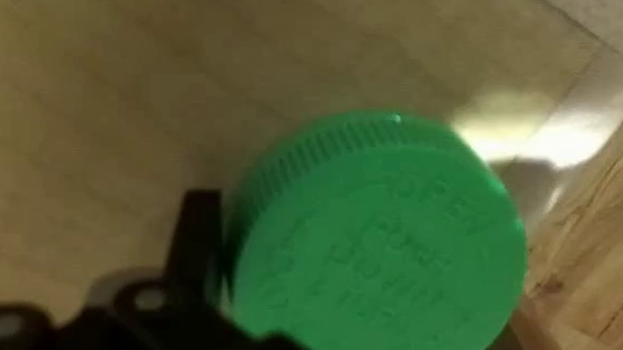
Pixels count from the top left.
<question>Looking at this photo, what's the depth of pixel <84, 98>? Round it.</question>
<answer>0.15m</answer>
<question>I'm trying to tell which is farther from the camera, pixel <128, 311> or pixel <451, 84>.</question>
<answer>Pixel <451, 84></answer>
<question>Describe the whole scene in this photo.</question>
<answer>A green cap with ridged sides and raised lettering is seen close up over a tan, wood-like surface. Dark gripper parts show at the lower left, and a bright patch of light reflects off the surface on the right.</answer>
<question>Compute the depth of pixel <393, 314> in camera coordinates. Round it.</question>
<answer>0.15m</answer>
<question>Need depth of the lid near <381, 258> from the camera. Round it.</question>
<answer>0.15m</answer>
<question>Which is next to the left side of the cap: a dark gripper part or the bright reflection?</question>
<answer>The dark gripper part</answer>
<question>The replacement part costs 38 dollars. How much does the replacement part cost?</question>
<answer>38 dollars</answer>
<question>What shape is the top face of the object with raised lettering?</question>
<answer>Its top face is round.</answer>
